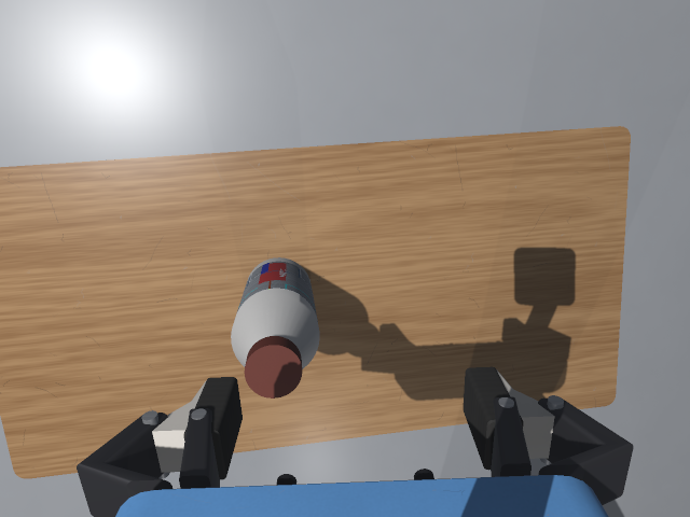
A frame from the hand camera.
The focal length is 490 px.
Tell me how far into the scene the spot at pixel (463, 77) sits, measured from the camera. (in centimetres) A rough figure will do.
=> That's 39 centimetres.
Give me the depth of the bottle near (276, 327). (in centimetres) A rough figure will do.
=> Around 27 centimetres.
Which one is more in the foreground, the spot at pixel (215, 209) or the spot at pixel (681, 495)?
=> I'd say the spot at pixel (215, 209).
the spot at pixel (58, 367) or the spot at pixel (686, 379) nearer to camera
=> The spot at pixel (58, 367).
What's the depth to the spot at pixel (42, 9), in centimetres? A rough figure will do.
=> Around 35 centimetres.
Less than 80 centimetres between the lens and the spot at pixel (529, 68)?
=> yes
